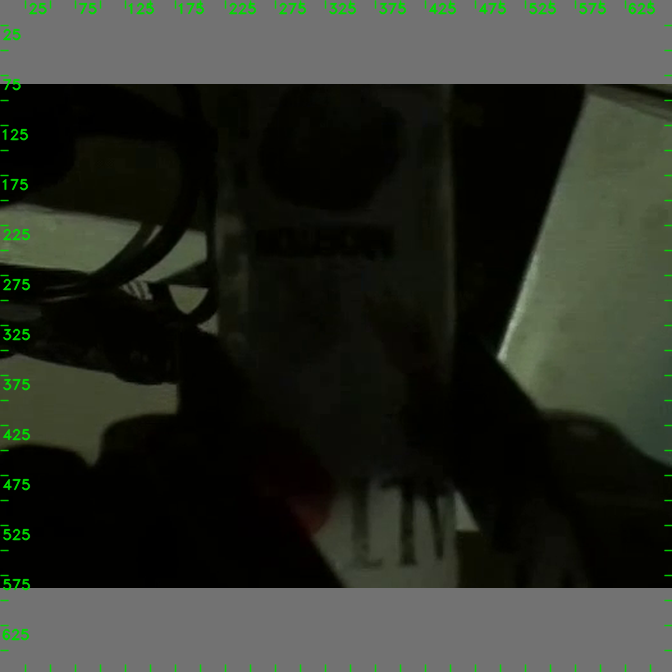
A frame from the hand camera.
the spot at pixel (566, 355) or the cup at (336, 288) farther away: The spot at pixel (566, 355).
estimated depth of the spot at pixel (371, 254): 14.8 cm.
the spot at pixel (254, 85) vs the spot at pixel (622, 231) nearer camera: The spot at pixel (254, 85).
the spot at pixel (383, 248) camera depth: 14.8 cm.
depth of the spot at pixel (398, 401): 15.0 cm.
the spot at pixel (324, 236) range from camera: 14.7 cm.
